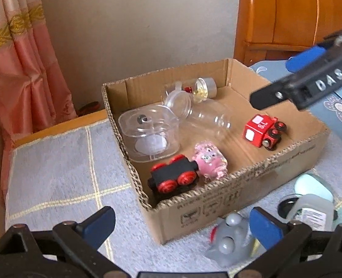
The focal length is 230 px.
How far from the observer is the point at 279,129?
0.30 metres

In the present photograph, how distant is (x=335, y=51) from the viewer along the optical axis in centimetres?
12.4

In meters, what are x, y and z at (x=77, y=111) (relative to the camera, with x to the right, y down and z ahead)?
(-0.401, -0.122, 0.918)

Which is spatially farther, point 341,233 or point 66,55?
point 66,55

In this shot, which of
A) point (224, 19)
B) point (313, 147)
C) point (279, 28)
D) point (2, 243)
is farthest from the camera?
point (224, 19)

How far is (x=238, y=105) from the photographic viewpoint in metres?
0.40

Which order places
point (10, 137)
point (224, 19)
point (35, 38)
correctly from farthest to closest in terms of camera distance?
point (224, 19)
point (10, 137)
point (35, 38)

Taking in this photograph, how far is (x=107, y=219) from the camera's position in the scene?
0.406 feet

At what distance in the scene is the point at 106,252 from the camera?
0.724ft

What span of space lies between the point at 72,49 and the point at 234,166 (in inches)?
30.62

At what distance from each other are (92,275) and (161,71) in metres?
0.36

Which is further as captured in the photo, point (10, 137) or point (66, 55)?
point (66, 55)

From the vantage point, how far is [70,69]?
0.83 meters

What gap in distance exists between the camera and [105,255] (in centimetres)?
21.9

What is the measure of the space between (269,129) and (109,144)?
24.2 cm

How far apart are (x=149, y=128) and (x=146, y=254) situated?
14.9cm

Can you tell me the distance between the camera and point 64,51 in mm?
775

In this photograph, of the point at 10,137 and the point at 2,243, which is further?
the point at 10,137

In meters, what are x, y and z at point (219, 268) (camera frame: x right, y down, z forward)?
(0.049, 0.134, 0.206)

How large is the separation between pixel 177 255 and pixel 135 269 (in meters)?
0.05

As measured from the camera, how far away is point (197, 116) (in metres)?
0.37

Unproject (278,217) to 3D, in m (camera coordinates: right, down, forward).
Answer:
(0.131, 0.094, 0.246)

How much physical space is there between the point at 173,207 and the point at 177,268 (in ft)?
0.27
